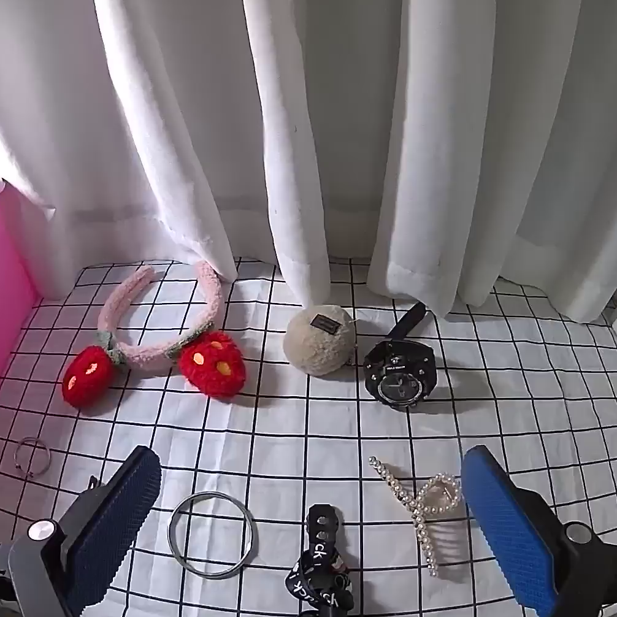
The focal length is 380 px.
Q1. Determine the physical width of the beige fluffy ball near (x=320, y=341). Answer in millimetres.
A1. 68 millimetres.

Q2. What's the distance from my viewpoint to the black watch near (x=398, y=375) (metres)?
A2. 0.320 metres.

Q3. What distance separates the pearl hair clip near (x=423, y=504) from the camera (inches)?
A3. 11.4 inches.

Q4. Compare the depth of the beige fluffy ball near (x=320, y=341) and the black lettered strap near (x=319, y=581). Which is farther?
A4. The beige fluffy ball.

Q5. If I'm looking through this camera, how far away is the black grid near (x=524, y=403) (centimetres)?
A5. 34.7 centimetres.

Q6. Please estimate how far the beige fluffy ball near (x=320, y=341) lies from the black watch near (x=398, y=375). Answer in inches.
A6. 3.0 inches.

